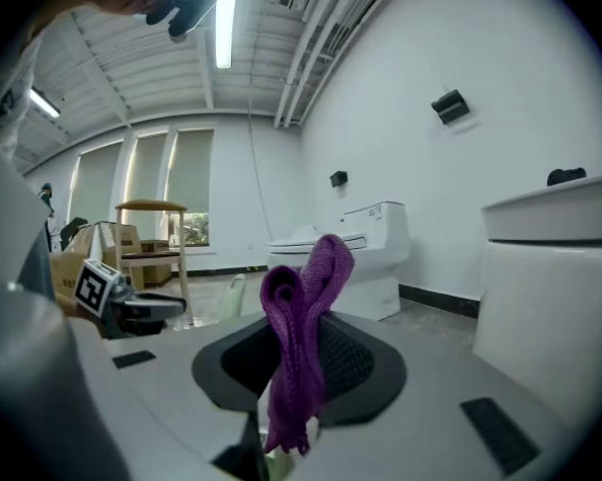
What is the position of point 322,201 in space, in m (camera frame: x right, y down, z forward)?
(0.278, -0.506, 1.904)

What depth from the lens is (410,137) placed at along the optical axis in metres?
0.72

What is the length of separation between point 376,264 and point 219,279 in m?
1.87

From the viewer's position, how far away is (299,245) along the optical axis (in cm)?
57.8

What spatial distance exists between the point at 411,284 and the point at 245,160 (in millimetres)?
2641

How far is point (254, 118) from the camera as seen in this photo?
7.445ft

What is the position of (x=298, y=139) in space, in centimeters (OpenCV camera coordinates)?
(-5.3, -183.7, 247.2)

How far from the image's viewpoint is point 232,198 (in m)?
2.16

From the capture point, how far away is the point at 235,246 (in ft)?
7.09

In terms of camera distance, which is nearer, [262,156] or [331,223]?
[331,223]

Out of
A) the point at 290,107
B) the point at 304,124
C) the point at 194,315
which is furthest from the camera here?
the point at 304,124

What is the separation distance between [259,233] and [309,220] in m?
0.78

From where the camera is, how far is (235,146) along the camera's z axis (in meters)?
2.18

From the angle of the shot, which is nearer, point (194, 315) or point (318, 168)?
point (194, 315)

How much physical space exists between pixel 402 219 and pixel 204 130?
10.433ft

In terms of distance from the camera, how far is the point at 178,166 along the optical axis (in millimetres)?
1957

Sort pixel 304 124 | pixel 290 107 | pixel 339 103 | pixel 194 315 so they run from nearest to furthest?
pixel 194 315 → pixel 339 103 → pixel 290 107 → pixel 304 124

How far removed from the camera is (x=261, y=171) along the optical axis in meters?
2.29

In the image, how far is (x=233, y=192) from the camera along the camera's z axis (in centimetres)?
216.5

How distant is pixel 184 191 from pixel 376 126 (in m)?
2.60

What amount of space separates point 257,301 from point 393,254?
982mm

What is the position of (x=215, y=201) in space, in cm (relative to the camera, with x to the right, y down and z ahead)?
(-128.1, -58.8, 208.5)

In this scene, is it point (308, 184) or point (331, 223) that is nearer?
point (331, 223)
